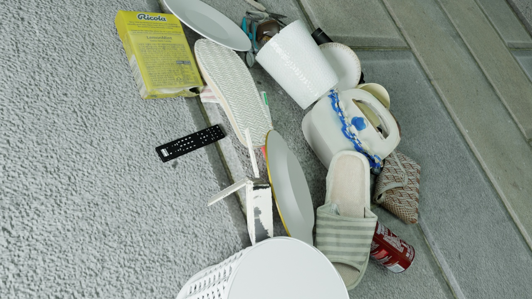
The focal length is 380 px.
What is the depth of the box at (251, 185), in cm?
61.5
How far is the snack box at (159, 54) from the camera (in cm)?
72.9
